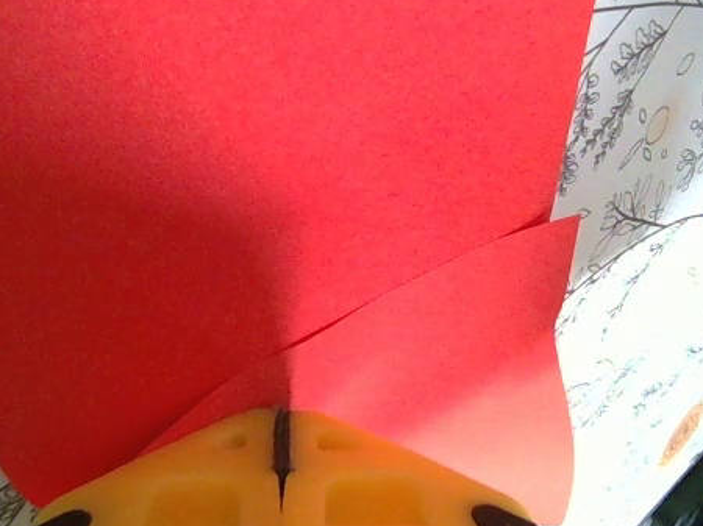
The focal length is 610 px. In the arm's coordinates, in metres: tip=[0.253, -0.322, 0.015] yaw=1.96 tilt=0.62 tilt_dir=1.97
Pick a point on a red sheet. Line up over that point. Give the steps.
Red sheet: pixel (132, 108)
Going straight down, the gripper lands at: (274, 435)
Gap right in the picture ≈ -0.018 m
Gap up in the picture ≈ 0.055 m
Picture right, in the arm's axes = (cos(yaw), sin(yaw)) = (cos(1.96), sin(1.96)) = (-0.379, 0.925)
Picture up, in the arm's axes = (-sin(yaw), cos(yaw)) = (-0.925, -0.379)
Move = gap right * picture right + gap up * picture up = -0.018 * (-0.379, 0.925) + 0.055 * (-0.925, -0.379) = (-0.044, -0.037) m
Goal = tip + move = (0.253, -0.322) + (-0.044, -0.037) = (0.209, -0.359) m
Length of the move = sqrt((-0.044)^2 + (-0.037)^2) = 0.057 m
Lined up before the move (within 0.02 m)? 0.057 >= 0.02, so no
